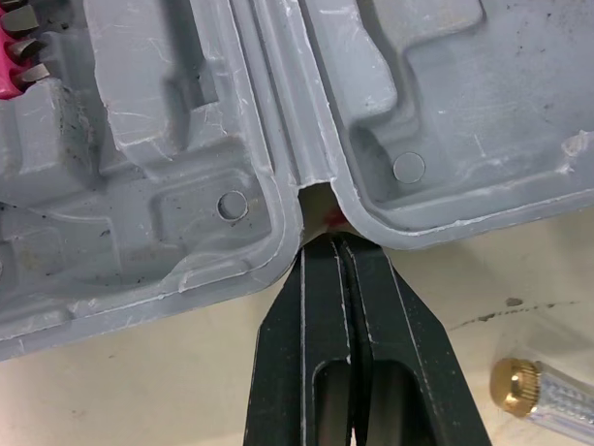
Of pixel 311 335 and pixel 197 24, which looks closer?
pixel 311 335

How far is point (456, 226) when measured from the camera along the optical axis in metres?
0.078

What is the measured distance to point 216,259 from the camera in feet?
0.274

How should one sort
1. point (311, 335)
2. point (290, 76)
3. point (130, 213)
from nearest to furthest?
point (311, 335) → point (290, 76) → point (130, 213)

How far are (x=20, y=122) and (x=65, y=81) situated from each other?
18mm

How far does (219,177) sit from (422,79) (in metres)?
0.060

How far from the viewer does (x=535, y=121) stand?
0.312ft

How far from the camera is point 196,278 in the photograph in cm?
8.3

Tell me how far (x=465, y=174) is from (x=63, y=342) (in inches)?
4.11

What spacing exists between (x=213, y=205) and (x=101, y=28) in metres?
0.054

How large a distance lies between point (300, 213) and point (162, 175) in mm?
46

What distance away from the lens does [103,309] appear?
8.5cm

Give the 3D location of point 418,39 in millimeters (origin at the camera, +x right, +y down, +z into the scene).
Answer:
(31, -47, 97)

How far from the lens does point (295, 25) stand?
3.34 inches

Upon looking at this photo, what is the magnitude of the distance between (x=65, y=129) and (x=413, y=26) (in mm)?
94

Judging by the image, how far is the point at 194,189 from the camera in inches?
4.11

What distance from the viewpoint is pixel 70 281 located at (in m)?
0.104

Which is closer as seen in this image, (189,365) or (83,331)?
(83,331)

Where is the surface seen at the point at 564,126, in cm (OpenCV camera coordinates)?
(6.7, -2.4, 9.4)

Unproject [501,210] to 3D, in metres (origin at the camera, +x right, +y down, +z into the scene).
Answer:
(0.042, -0.003, 0.078)

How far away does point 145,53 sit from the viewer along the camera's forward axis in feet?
0.311

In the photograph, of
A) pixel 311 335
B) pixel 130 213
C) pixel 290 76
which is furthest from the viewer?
pixel 130 213

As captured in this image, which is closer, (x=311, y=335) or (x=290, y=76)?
(x=311, y=335)
